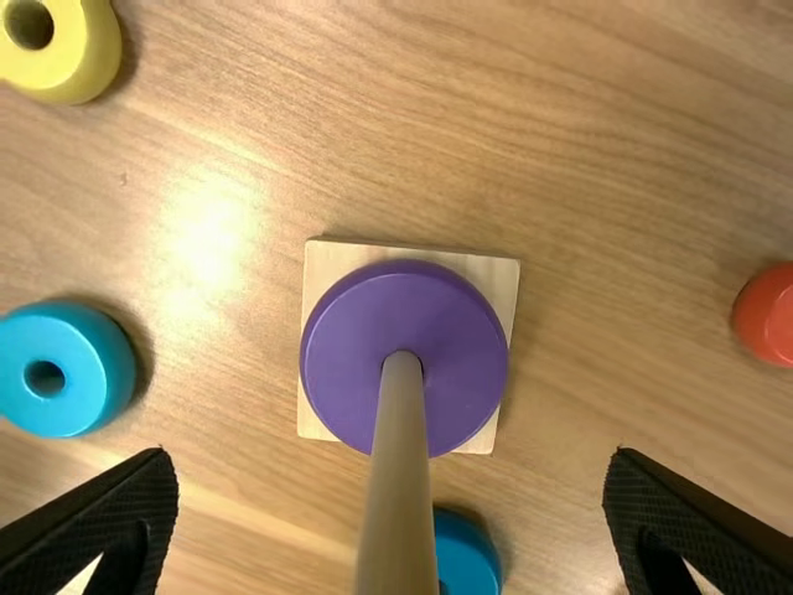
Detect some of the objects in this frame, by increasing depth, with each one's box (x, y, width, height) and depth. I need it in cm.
1. purple ring: [300, 260, 208, 196]; 16.8 cm
2. blue ring: [0, 302, 136, 136]; 19.9 cm
3. blue ring: [434, 508, 68, 87]; 21.5 cm

